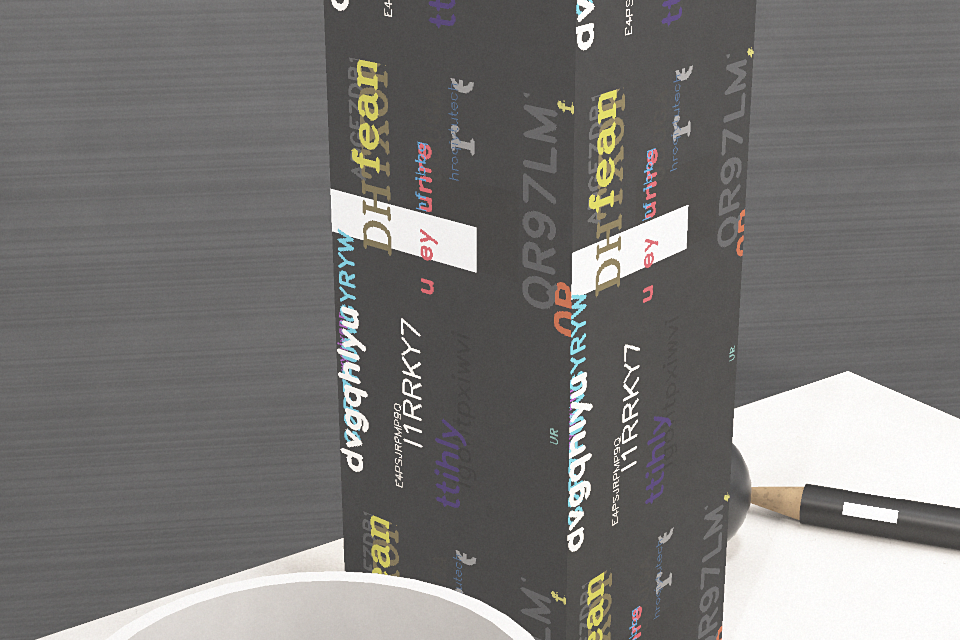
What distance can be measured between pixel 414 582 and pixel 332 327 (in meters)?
0.510

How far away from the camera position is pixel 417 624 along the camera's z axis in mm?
283

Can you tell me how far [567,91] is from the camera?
349mm

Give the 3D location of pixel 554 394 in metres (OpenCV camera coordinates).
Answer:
(0.016, 0.016, 0.375)

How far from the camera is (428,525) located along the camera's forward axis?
0.414 metres

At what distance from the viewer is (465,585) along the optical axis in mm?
411

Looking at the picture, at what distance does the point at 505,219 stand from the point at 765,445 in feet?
0.784

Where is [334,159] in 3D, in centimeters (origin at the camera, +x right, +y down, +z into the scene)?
(-3.3, -3.7, 39.9)

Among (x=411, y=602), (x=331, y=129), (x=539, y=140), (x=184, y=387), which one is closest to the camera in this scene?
(x=411, y=602)

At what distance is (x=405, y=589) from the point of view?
282 millimetres

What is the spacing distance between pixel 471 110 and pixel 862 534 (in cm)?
22.4

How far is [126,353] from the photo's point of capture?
0.781 m

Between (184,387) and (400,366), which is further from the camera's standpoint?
(184,387)

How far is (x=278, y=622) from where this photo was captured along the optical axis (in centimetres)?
28.5

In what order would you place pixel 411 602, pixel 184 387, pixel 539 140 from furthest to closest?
pixel 184 387 → pixel 539 140 → pixel 411 602

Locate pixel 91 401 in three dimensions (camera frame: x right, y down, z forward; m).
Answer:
(-0.175, 0.037, 0.787)

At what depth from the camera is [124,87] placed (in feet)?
2.420

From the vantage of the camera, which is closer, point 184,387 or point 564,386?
point 564,386

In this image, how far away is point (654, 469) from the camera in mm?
406

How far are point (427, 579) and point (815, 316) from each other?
0.437m

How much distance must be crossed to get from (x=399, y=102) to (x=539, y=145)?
0.129 ft

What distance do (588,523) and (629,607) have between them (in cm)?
3.4

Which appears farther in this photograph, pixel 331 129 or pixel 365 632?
pixel 331 129
